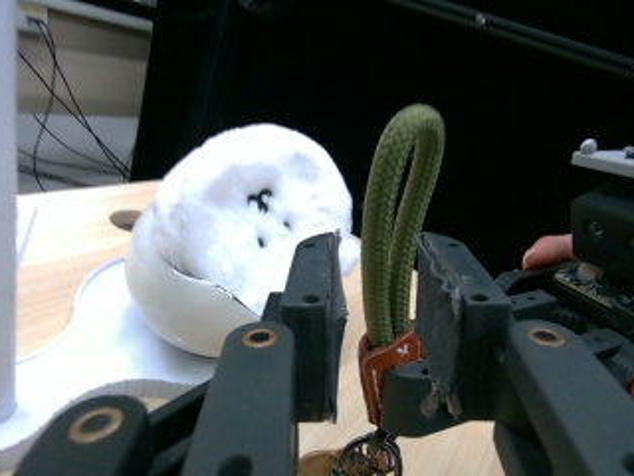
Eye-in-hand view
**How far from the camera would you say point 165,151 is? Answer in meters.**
1.429 m

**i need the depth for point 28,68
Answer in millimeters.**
1401 mm

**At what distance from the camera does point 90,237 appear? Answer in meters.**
0.423 m

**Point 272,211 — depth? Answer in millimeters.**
300 mm

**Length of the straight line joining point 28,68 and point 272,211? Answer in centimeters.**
149.5 cm

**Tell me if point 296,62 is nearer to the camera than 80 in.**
Yes

